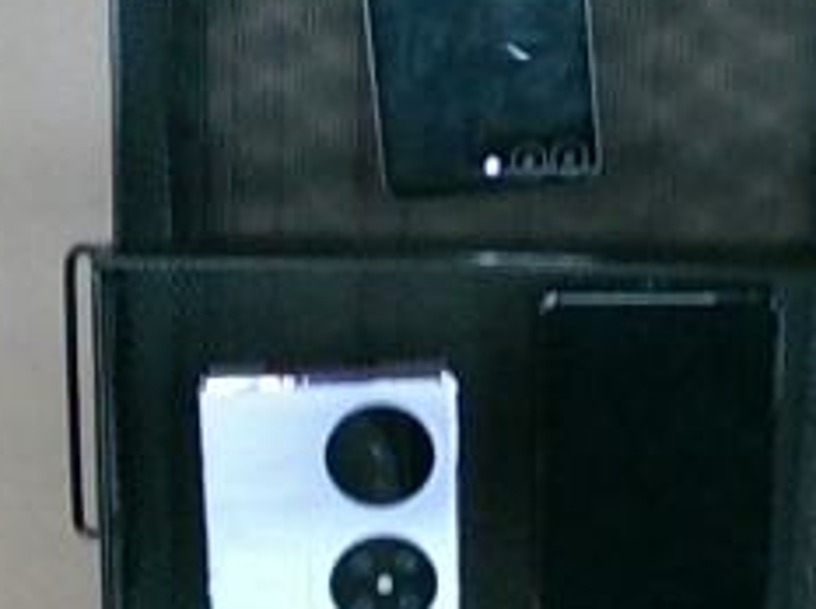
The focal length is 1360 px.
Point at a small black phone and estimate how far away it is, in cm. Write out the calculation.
Position in the image: (485, 61)
Edges: (374, 76), (590, 54)
Size in the image = sqrt((590 - 374)^2 + (76 - 54)^2) = 217 px
Actual size: about 7.0 cm
Depth = focal length * actual size / size in the image = 1360 * 7.0 / 217 = 43.9 cm
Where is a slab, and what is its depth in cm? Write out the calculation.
Position in the image: (660, 537)
Edges: (541, 535), (768, 540)
Size in the image = sqrt((768 - 541)^2 + (540 - 535)^2) = 227 px
Actual size: about 7.0 cm
Depth = focal length * actual size / size in the image = 1360 * 7.0 / 227 = 41.9 cm
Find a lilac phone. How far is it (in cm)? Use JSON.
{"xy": [330, 509], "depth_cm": 39.5}
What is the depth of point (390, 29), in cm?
43.5
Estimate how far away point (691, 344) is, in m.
0.400
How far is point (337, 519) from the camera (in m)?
0.396
